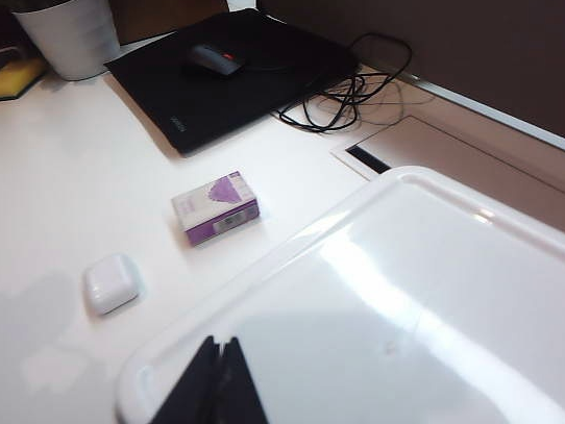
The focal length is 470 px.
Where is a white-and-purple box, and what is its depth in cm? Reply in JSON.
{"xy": [223, 204], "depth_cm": 45.4}
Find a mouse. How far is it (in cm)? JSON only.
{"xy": [204, 56], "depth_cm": 69.6}
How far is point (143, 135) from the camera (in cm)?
65.0
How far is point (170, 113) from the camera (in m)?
0.634
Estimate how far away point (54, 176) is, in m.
0.615
